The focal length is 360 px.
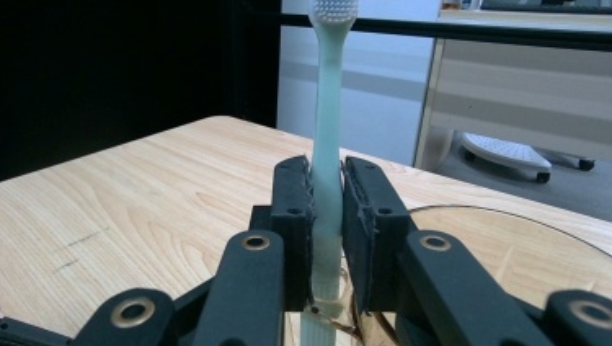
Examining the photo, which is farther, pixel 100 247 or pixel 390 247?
pixel 100 247

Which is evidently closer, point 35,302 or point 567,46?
point 35,302

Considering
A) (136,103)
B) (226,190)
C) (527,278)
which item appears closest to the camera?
(527,278)

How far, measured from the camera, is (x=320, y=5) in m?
0.094

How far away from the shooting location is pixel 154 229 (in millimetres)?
275

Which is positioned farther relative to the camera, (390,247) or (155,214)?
(155,214)

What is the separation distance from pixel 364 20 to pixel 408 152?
60.7 cm

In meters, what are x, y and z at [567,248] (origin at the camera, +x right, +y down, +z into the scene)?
(0.084, 0.024, 0.116)

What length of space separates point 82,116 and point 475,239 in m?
1.438

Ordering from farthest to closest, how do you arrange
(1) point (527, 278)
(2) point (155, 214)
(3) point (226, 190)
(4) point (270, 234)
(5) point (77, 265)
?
(3) point (226, 190) > (2) point (155, 214) > (5) point (77, 265) > (1) point (527, 278) > (4) point (270, 234)

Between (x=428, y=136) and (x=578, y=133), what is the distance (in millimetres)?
489

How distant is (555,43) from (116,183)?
3.265 ft

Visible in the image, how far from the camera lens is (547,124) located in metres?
1.215

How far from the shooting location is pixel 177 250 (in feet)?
0.828

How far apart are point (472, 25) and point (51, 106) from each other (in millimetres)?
1333

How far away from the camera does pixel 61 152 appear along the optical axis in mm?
1238

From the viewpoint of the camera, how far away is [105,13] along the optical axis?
3.878 feet

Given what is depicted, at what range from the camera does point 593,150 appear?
3.842 ft

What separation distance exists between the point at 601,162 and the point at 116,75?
2.441 metres

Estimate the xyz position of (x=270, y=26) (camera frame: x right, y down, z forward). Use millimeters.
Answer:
(-142, -575, 1376)

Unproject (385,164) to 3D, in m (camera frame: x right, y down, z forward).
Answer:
(0.092, -0.010, 0.412)

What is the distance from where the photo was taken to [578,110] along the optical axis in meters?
1.152

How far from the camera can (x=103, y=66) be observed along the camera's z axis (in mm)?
1243
